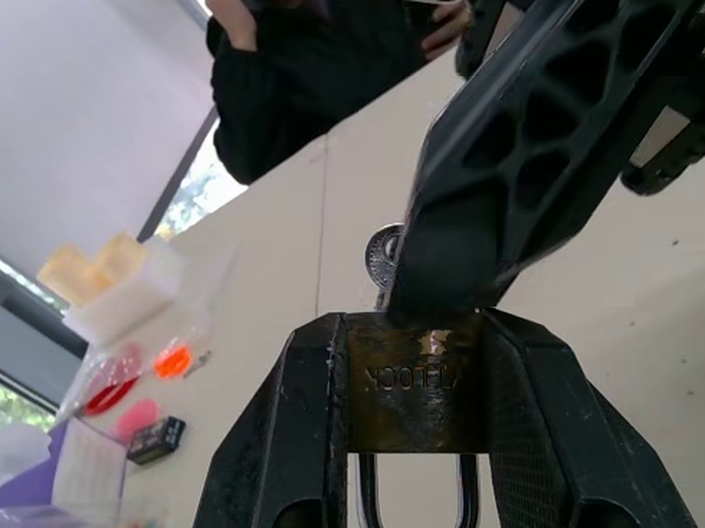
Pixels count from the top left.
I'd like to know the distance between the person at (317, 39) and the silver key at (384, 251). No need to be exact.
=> About 38 in
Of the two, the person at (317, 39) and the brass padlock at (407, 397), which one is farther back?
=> The person
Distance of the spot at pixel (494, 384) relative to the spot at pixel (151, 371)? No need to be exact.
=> About 21 in
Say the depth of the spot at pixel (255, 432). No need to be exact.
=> About 3 in
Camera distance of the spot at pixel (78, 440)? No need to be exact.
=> About 17 in
